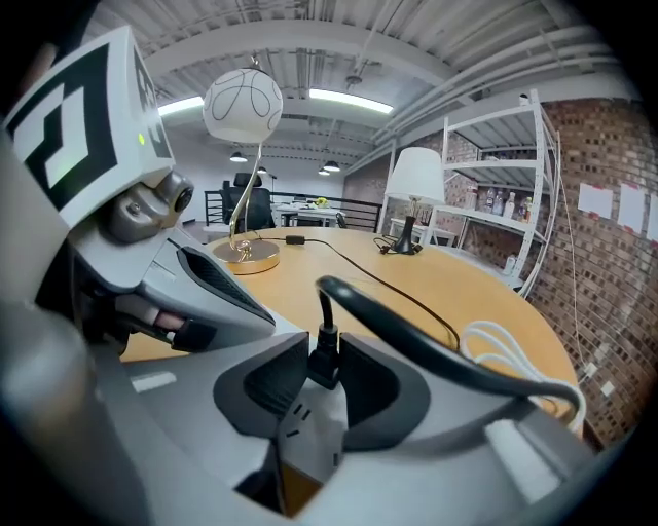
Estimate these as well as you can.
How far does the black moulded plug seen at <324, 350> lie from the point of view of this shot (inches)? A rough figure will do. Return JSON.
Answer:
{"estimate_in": 4}
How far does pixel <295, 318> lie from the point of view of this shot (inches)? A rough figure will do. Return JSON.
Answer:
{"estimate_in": 7}
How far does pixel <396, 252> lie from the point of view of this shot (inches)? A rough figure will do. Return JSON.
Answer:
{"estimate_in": 21}
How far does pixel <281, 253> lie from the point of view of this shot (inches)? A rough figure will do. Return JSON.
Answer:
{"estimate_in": 15}
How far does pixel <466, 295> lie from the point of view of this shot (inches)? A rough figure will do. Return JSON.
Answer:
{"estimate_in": 11}
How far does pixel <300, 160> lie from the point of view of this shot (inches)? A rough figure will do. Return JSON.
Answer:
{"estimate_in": 180}
